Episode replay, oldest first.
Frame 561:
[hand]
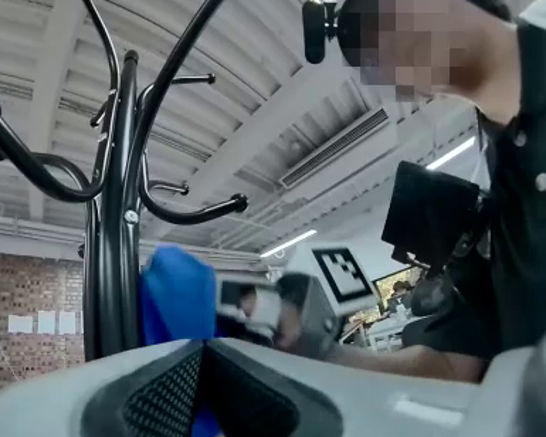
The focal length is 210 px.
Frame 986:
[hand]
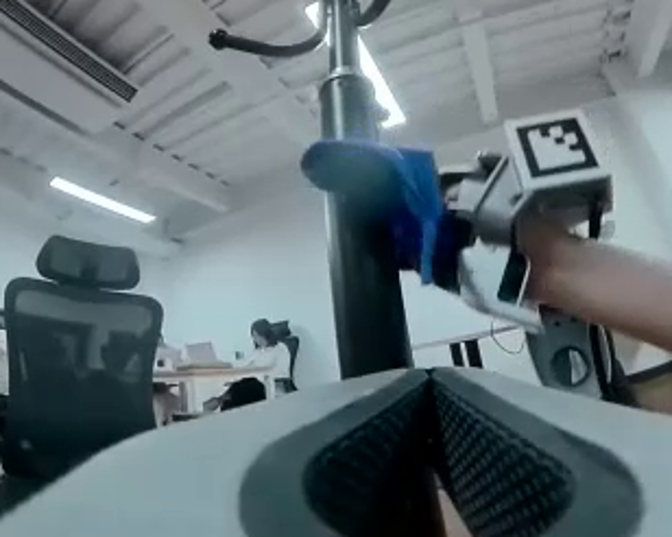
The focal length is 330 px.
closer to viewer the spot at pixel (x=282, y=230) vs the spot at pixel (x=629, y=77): the spot at pixel (x=629, y=77)
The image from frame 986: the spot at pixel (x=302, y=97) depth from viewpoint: 9 ft
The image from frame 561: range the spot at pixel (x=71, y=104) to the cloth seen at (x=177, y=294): 7 ft
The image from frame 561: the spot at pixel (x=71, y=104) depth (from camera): 4 ft
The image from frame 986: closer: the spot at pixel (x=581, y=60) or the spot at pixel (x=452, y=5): the spot at pixel (x=452, y=5)
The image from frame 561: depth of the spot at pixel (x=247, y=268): 16 ft
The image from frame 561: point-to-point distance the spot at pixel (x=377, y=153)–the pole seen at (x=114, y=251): 11 ft
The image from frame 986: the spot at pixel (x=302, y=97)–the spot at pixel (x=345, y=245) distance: 10 ft
